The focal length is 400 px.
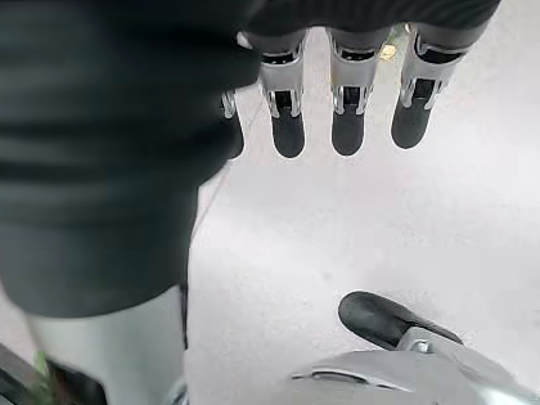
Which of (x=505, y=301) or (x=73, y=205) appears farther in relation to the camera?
(x=505, y=301)

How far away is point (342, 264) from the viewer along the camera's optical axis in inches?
23.74

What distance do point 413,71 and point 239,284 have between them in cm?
52.4

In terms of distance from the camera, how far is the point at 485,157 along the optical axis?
58.9 cm

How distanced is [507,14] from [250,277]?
556 millimetres

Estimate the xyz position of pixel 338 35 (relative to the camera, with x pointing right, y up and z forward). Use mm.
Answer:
(22, 51, 132)

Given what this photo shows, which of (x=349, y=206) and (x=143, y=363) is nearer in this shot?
(x=143, y=363)

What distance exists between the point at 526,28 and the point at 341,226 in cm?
40.0

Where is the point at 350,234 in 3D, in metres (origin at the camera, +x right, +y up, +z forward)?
(0.123, -0.050, 0.610)

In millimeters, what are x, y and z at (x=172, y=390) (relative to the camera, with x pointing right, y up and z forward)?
(-21, -41, 86)

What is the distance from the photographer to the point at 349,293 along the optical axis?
1.919 feet

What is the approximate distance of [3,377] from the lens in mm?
667

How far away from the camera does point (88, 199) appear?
59 mm

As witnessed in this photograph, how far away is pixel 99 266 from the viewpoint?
0.066 metres

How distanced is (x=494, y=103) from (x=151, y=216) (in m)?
0.658

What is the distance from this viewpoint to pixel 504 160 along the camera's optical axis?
582 mm

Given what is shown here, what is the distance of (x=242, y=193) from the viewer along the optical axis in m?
0.661

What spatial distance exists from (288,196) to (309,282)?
14.0 cm

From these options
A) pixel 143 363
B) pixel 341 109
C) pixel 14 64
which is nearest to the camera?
pixel 14 64

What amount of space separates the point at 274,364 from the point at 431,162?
386 millimetres

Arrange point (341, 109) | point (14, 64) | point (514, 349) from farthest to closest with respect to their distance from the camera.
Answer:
1. point (514, 349)
2. point (341, 109)
3. point (14, 64)

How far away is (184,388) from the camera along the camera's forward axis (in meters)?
0.092

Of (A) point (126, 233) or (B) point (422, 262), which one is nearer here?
(A) point (126, 233)
